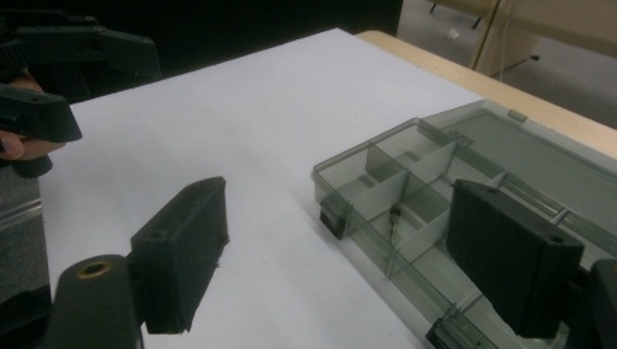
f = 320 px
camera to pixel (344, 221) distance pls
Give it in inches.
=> about 9.7 in
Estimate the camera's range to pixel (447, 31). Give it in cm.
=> about 216.1 cm
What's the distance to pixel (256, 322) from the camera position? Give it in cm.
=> about 21.6 cm
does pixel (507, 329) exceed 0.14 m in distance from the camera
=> yes
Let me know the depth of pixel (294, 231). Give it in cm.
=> about 26.9 cm
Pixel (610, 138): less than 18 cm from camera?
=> no
